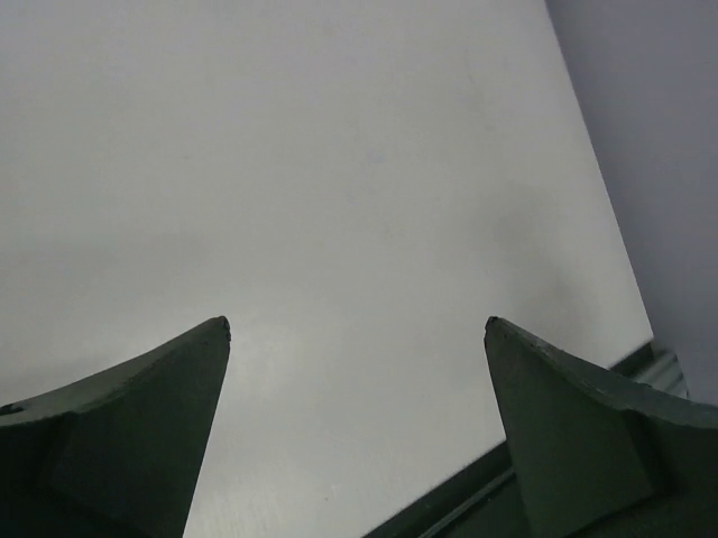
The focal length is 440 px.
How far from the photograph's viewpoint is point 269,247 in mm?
339

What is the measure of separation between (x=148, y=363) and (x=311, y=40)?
0.395 meters

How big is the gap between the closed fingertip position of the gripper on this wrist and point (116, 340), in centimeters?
18.7

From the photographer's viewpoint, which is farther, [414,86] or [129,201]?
[414,86]

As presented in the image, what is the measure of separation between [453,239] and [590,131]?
48.5 cm

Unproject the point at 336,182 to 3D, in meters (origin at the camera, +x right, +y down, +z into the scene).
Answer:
(-0.023, -0.084, 0.393)

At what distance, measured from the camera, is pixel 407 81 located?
0.486 meters

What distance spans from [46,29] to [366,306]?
0.294m

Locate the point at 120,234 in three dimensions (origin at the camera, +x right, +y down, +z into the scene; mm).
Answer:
(-153, -26, 278)

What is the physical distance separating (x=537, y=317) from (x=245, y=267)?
1.205 ft

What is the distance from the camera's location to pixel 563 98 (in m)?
0.715

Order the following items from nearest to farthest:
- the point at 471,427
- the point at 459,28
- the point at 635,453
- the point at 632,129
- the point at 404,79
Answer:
the point at 635,453, the point at 471,427, the point at 404,79, the point at 459,28, the point at 632,129

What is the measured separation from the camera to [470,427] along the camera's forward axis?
1.386 feet

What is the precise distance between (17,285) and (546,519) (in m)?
0.277

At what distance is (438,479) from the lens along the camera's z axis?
1.263ft

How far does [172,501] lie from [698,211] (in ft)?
2.710

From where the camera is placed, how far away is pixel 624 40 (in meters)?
0.716

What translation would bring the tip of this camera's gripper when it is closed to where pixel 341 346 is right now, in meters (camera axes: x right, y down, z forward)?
(-0.015, 0.040, 0.208)

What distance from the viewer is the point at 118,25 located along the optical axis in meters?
0.307

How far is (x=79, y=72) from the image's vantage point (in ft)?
0.933

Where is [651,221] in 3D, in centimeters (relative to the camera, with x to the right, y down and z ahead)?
(48.5, -9.2, 73.0)

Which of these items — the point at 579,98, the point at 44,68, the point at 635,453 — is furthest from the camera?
the point at 579,98

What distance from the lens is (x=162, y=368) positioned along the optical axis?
0.100 meters

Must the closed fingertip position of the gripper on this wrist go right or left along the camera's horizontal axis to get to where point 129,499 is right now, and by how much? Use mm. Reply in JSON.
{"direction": "left", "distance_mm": 44}

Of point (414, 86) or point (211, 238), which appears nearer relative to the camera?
point (211, 238)

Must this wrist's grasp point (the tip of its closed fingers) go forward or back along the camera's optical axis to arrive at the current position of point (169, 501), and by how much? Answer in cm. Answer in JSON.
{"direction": "back", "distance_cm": 4.6}

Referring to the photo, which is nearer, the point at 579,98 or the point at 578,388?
the point at 578,388
